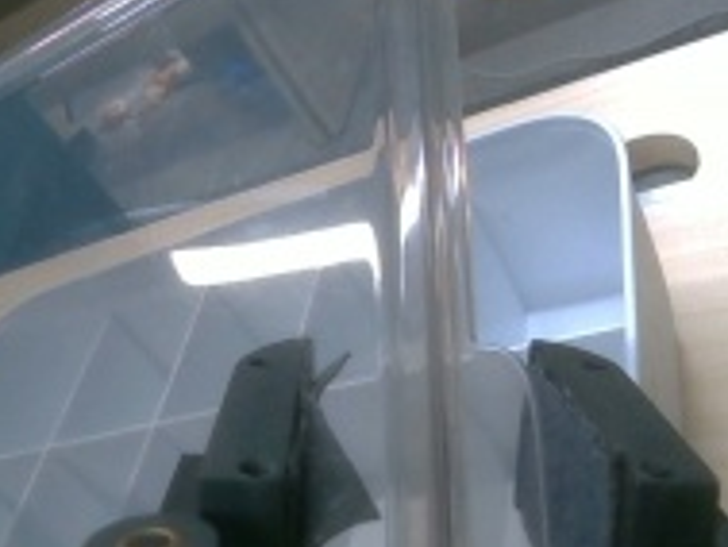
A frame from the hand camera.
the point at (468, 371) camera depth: 0.093 metres
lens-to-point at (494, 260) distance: 0.329 metres
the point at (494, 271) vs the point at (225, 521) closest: the point at (225, 521)
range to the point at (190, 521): 0.069 metres
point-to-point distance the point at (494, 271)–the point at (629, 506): 0.260 metres
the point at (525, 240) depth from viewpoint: 0.321 metres
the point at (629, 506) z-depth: 0.073 metres
